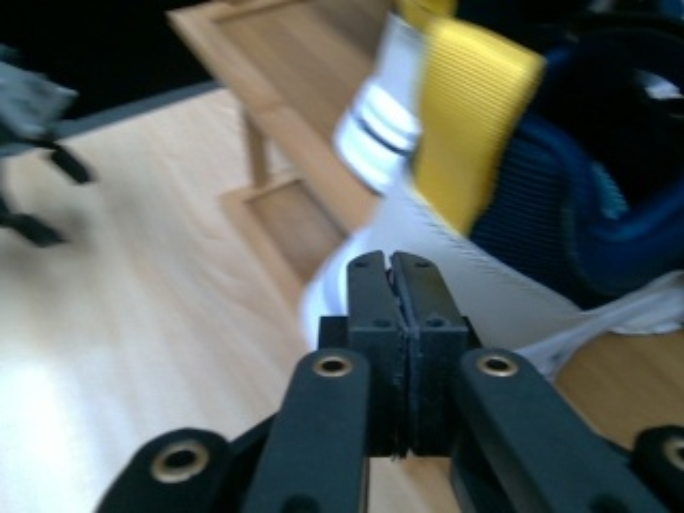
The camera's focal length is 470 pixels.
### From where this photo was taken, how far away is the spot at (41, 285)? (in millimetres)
415

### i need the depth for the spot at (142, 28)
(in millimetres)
1074

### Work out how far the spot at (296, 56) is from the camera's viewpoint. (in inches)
11.2

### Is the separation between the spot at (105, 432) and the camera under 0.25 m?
No.

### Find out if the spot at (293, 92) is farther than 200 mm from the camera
Yes.

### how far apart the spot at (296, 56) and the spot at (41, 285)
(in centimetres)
31.0

